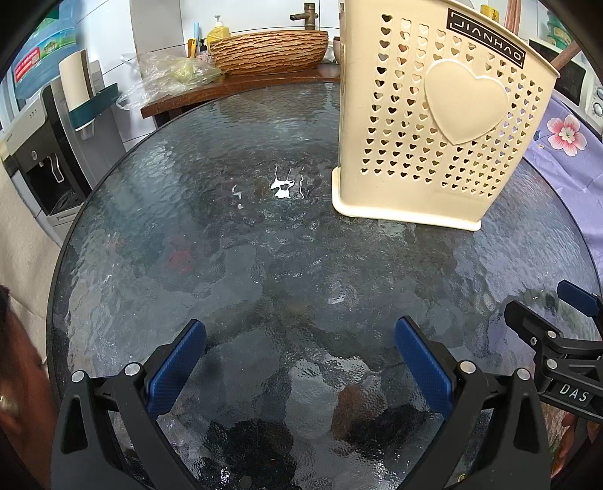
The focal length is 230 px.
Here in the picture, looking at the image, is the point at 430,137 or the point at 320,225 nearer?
the point at 430,137

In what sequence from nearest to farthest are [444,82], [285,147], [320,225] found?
[444,82], [320,225], [285,147]

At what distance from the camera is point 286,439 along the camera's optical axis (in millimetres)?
82

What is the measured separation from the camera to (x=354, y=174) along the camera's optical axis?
13.6 cm

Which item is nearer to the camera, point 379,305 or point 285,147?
point 379,305

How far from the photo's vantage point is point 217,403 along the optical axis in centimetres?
9.2

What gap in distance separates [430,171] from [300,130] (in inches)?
7.13

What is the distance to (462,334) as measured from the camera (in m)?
0.108

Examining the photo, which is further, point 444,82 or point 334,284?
point 334,284

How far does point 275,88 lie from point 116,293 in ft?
1.588

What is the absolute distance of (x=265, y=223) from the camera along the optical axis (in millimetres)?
161

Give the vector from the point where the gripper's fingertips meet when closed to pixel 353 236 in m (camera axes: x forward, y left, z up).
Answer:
(0.022, -0.035, 0.047)

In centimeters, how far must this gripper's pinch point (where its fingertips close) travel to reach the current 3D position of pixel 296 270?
2.6

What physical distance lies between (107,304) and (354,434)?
177mm

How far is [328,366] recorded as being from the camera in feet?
0.341

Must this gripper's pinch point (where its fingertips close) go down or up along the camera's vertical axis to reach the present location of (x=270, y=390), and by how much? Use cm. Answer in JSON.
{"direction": "down", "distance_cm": 3.1}

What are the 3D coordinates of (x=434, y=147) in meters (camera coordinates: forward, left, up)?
(0.108, -0.077, 0.062)

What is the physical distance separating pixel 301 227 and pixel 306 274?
0.037 meters

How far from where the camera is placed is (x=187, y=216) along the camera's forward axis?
16.8 cm

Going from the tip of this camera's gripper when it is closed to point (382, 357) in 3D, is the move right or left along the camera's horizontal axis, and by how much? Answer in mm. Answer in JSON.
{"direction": "right", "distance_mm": 42}

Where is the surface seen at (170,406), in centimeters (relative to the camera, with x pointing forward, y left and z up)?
(6.3, 5.0, -5.8)

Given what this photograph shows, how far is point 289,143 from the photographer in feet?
0.766

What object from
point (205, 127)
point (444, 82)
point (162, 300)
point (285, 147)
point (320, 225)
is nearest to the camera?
point (444, 82)

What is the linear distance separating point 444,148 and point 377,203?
62 millimetres

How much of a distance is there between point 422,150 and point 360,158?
39 mm

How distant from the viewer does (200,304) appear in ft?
0.408

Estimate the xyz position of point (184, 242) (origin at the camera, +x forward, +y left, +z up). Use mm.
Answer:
(152, 84, 8)
